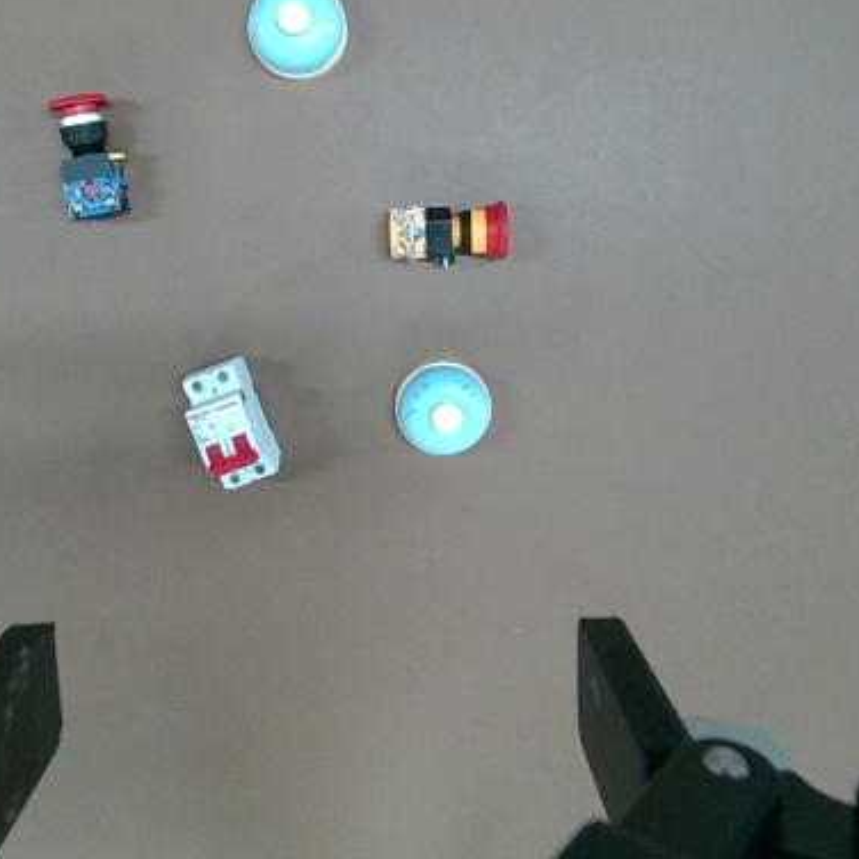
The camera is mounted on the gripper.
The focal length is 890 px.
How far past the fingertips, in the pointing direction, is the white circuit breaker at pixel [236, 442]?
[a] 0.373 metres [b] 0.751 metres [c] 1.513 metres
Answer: [a] 0.373 metres
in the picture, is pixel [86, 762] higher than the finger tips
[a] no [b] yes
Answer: [a] no
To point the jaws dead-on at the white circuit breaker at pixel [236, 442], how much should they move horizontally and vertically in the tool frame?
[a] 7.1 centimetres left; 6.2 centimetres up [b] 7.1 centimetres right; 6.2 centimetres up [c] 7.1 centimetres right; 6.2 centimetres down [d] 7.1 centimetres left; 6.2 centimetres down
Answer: [d] 7.1 centimetres left; 6.2 centimetres down
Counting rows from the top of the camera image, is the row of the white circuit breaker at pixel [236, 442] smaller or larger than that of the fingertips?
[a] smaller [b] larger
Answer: [a] smaller
